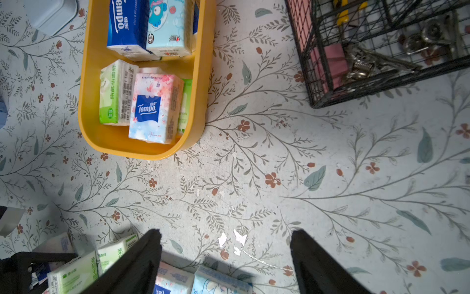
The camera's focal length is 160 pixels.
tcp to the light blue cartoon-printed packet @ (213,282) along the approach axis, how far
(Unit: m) 0.049
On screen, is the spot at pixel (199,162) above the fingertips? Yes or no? Yes
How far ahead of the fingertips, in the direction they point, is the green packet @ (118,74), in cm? 15.0
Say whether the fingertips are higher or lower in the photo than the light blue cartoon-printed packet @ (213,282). Higher
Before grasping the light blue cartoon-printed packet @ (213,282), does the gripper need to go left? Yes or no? Yes
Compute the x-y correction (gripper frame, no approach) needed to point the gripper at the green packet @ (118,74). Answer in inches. 5.3 left; 2.7 up
